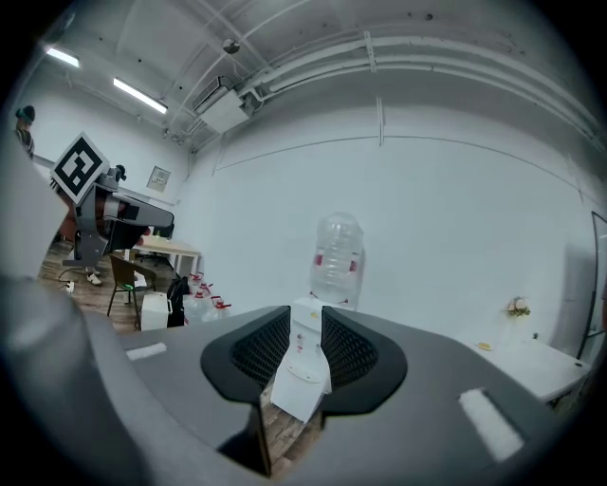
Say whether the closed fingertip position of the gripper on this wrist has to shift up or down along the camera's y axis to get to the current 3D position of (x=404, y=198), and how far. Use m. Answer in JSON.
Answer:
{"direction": "up", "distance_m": 0.305}

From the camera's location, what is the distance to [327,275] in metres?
0.70

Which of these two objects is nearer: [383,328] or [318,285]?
[383,328]

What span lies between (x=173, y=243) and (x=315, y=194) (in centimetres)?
218.3

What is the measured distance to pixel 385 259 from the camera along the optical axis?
0.80m

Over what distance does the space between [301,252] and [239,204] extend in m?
1.02

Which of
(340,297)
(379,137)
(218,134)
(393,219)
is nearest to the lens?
(340,297)

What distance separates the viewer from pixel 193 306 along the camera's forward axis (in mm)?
996

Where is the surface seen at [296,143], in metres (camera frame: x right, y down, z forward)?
(-0.090, -0.987, 1.351)

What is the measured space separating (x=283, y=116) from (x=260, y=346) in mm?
2344

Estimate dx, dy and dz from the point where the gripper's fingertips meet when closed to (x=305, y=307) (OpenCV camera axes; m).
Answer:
(0.012, 0.296, 0.572)

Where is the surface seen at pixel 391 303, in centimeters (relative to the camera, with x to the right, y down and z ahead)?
(51.0, 38.8, 73.0)

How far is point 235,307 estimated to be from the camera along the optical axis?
4.210ft

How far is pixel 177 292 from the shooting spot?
1.15m

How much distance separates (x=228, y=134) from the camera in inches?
89.89

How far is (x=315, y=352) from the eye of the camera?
627mm

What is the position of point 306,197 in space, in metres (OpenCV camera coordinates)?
(0.016, -0.325, 1.147)

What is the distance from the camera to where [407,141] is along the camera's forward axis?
83.8cm

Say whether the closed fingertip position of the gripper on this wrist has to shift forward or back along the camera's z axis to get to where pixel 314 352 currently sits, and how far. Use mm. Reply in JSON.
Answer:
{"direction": "forward", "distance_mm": 523}

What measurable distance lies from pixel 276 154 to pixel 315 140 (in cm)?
47.3

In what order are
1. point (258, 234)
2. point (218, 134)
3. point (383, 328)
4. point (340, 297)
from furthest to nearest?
point (218, 134), point (258, 234), point (340, 297), point (383, 328)

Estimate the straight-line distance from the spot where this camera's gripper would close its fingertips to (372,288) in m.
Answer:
0.85

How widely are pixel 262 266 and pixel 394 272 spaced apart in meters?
1.02

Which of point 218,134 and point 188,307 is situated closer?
point 188,307

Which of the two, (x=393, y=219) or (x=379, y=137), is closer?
(x=393, y=219)

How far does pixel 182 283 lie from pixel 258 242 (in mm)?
969

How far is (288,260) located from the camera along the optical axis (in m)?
1.11
